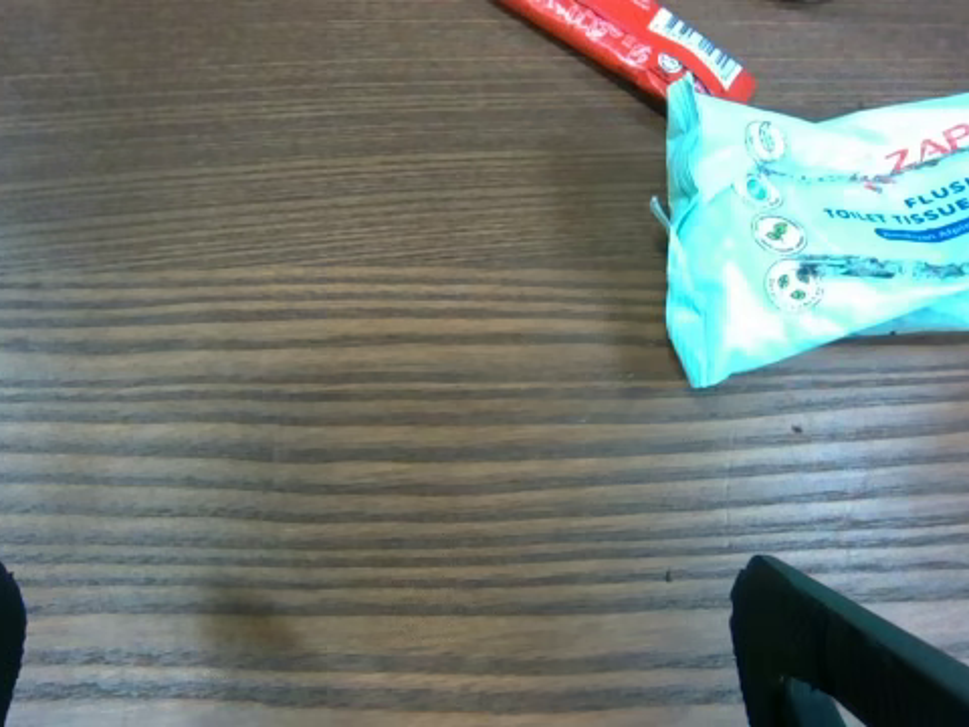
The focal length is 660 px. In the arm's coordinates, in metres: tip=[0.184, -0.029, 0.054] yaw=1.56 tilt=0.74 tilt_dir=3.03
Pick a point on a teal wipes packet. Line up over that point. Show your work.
Teal wipes packet: at (850, 223)
Where the gripper would land: (363, 579)
Gap right in the picture: about 0.127 m
Gap up in the picture: about 0.091 m
Picture right, in the arm's axes = (cos(yaw), sin(yaw)) = (cos(1.56), sin(1.56)) = (0.011, 1.000)
Picture up, in the arm's axes = (-sin(yaw), cos(yaw)) = (-1.000, 0.011)
Move = gap right * picture right + gap up * picture up = 0.127 * (0.011, 1.000) + 0.091 * (-1.000, 0.011) = (-0.090, 0.128) m
Target = tip + move = (0.184, -0.029) + (-0.090, 0.128) = (0.094, 0.099) m
Length of the move = sqrt((-0.090)^2 + 0.128^2) = 0.156 m
Lined up before moving (within 0.02 m)? 0.156 >= 0.02, so no
